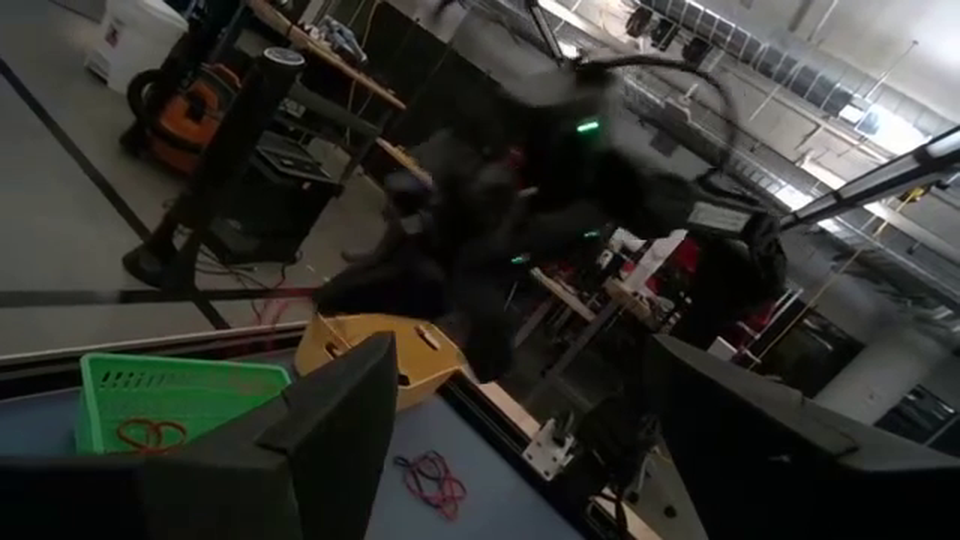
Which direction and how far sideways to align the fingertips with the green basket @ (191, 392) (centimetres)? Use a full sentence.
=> Measured sideways from the fingers, the position of the green basket @ (191, 392) is 24.6 centimetres left.
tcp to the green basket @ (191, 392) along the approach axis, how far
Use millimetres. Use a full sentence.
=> Along where the gripper points, the separation between its tips and the green basket @ (191, 392) is 235 millimetres.
